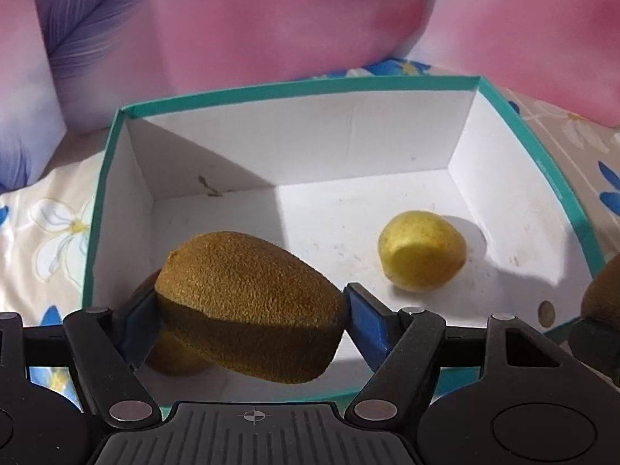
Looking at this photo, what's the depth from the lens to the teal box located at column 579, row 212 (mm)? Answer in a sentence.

Looking through the camera, the teal box located at column 579, row 212 is about 197mm away.

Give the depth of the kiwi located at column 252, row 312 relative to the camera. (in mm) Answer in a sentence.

Along the camera's viewing axis, the kiwi located at column 252, row 312 is 116mm out.

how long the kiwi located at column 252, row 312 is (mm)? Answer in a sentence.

The span of the kiwi located at column 252, row 312 along its longest direction is 60mm.

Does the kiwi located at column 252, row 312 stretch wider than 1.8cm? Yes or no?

Yes.

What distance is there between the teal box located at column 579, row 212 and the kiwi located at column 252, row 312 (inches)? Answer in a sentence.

The segment joining the teal box located at column 579, row 212 and the kiwi located at column 252, row 312 has a length of 8.6in.

